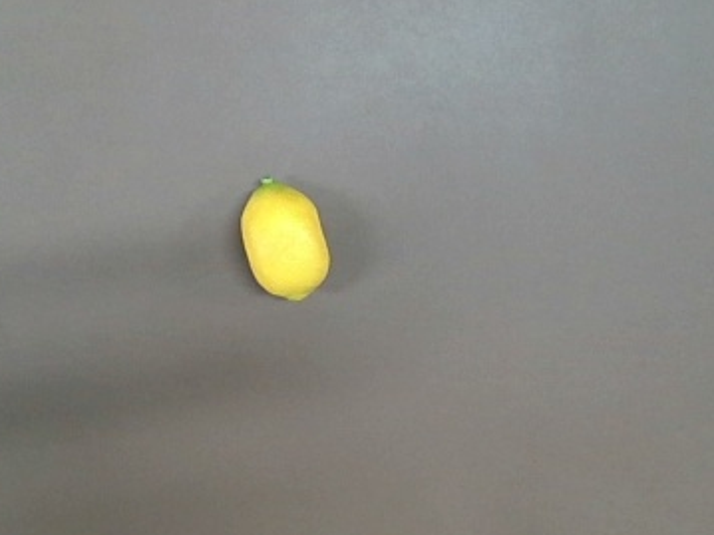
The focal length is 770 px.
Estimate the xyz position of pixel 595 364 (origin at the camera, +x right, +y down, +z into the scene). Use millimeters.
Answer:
(194, 80, 636)

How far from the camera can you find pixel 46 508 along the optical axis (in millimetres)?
640

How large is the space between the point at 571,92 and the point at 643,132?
0.064 metres

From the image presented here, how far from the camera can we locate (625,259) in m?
0.620

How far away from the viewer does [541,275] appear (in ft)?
2.033

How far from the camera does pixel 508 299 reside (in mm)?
622

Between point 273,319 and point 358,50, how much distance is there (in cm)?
21.9

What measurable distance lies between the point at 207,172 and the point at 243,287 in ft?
0.311

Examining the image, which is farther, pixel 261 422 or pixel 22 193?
pixel 261 422

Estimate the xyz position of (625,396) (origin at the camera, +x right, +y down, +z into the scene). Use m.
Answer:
(0.221, 0.107, 0.642)

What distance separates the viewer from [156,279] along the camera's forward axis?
607 millimetres

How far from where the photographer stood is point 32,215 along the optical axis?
593 millimetres

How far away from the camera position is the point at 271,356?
0.623 m

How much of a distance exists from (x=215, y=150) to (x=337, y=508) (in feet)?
1.033

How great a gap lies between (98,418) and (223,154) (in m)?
0.243

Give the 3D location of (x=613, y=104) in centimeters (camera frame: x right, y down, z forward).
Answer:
(19.5, -12.4, 59.6)

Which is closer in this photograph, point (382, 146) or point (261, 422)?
point (382, 146)

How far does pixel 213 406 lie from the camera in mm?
629

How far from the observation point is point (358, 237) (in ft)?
1.994

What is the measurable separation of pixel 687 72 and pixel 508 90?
13.6 centimetres
